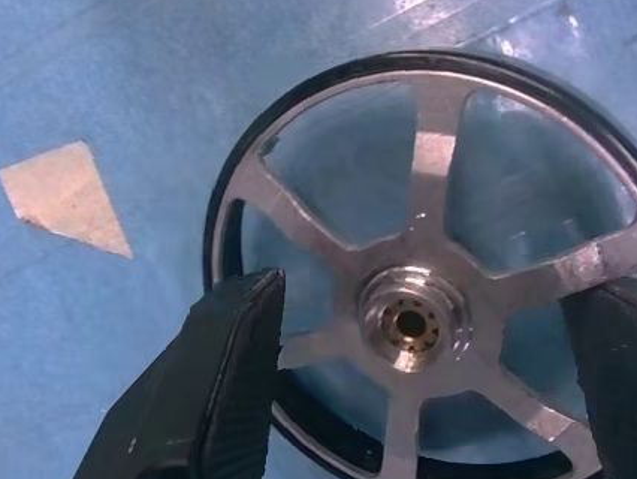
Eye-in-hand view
**Next, the distance between the point at (x=600, y=60) and the point at (x=220, y=374). [cm] Round it.**
9 centimetres

**Next, the distance between the point at (x=365, y=336) and the point at (x=105, y=157). [cm] Round it.**
8 centimetres

**Next, the distance between the point at (x=90, y=56) and the point at (x=552, y=172). [cm] Round it.**
10 centimetres

